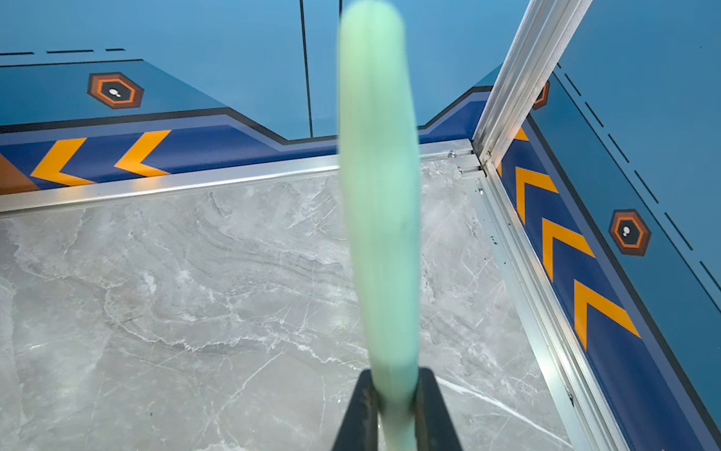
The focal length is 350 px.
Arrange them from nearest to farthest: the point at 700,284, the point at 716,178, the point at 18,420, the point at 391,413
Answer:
the point at 391,413
the point at 716,178
the point at 700,284
the point at 18,420

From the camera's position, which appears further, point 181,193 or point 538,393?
point 181,193

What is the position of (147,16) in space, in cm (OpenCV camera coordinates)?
(-18.3, -17.2, 31.3)

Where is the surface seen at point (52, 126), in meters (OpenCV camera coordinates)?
(-0.314, -0.099, 0.393)

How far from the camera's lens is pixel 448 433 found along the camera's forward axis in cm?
6.9

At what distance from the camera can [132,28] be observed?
1.048ft

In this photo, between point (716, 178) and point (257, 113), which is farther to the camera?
point (257, 113)

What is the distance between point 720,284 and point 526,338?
0.579ft

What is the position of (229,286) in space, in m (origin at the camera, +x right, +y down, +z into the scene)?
(-0.134, 0.056, 0.398)

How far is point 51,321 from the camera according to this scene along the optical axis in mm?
377

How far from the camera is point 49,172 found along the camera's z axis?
447 mm

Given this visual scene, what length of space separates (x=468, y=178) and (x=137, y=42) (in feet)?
1.316

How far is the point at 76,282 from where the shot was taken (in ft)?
1.295

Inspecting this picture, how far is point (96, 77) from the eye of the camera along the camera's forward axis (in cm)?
35.5

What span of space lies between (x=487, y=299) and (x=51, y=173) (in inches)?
20.62

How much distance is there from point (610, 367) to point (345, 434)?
0.435 m

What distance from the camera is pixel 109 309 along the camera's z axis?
383 mm

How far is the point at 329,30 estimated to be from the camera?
0.350 m

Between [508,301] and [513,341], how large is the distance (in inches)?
1.58

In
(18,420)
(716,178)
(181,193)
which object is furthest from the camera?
(181,193)

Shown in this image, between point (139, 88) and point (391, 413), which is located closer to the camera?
point (391, 413)

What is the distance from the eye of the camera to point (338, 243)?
42.6 cm

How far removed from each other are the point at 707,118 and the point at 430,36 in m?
0.262
